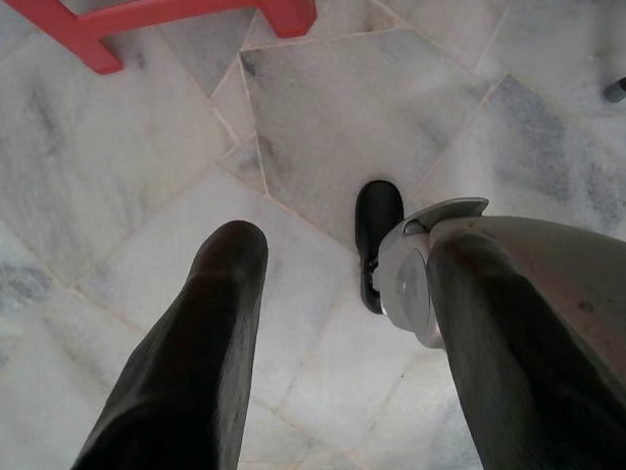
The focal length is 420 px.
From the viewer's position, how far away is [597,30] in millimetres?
577

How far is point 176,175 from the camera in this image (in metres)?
0.638

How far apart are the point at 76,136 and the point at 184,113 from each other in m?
0.175

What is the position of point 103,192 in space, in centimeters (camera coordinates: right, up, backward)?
(-32.8, 6.6, -64.9)

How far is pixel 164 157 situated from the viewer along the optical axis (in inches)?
25.00

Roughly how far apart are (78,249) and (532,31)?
762 mm

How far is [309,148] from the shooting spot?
0.621 m

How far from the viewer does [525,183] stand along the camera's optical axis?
2.006ft

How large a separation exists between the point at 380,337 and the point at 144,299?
38.1 cm

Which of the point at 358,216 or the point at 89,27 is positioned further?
the point at 358,216

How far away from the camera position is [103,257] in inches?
26.07

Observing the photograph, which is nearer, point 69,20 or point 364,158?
point 69,20

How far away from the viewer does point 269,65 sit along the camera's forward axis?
608 mm

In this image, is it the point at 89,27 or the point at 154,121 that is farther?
the point at 154,121

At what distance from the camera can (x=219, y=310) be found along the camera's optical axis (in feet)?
0.222

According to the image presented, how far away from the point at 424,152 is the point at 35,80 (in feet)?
1.968

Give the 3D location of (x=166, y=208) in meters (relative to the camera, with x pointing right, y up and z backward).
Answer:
(-0.227, 0.040, -0.646)

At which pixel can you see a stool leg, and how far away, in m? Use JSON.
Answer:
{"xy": [173, 13], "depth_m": 0.489}
